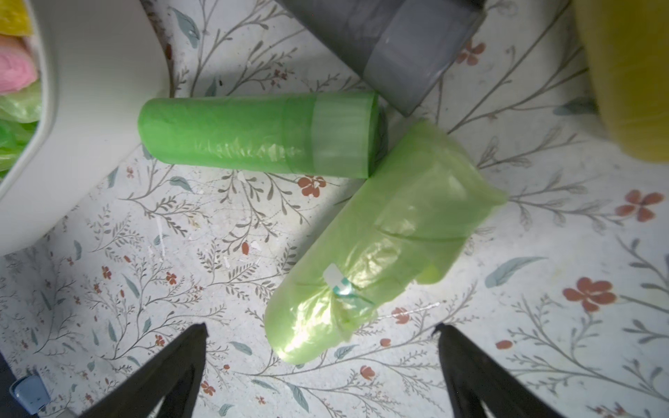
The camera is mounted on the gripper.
**Question:** Could you work out the full three-part move from my fingertips to the light green roll @ column 393, row 240? Reply in plain English.
**Answer:** In gripper coordinates, the offset from the fingertips to the light green roll @ column 393, row 240 is 30 millimeters to the right, 28 millimeters up and 25 millimeters forward.

